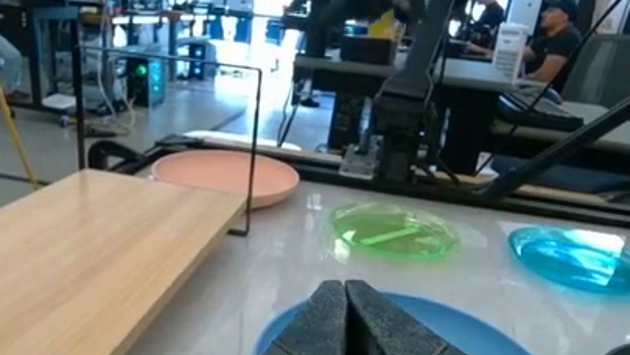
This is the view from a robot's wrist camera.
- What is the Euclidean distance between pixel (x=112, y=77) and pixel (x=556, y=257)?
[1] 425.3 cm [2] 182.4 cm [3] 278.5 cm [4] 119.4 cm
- [1] 425.3 cm
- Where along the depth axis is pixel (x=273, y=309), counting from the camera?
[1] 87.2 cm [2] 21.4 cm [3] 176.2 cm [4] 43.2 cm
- [4] 43.2 cm
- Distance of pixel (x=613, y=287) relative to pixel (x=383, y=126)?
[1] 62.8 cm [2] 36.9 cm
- [2] 36.9 cm
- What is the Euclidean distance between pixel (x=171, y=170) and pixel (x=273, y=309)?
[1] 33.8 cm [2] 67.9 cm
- [1] 33.8 cm
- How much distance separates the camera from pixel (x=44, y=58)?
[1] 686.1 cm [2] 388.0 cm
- [2] 388.0 cm
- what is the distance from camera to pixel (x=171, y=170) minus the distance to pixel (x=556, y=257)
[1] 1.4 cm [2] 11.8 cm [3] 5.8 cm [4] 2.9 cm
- [2] 11.8 cm
